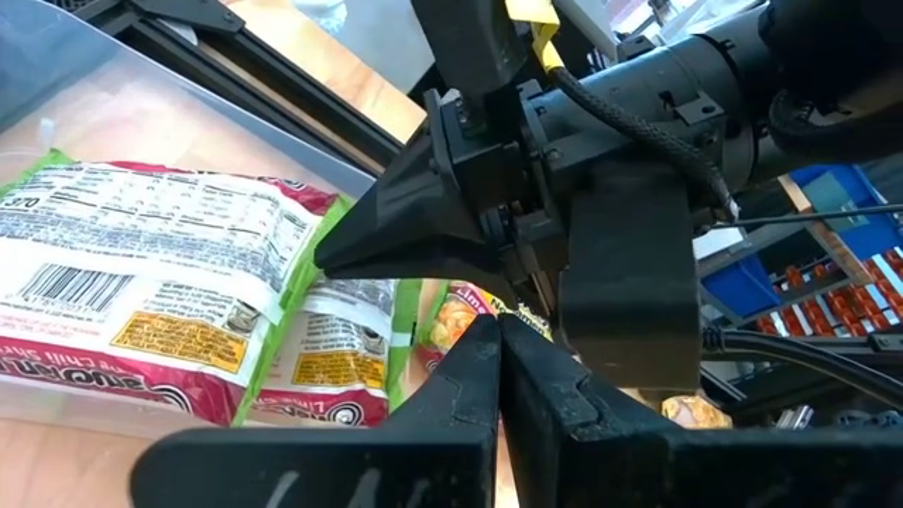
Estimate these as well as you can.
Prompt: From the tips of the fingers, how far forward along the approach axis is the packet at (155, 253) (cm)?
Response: The packet at (155, 253): 6.7 cm.

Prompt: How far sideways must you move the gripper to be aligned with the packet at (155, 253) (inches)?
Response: Best guess: 4.9 in to the left.

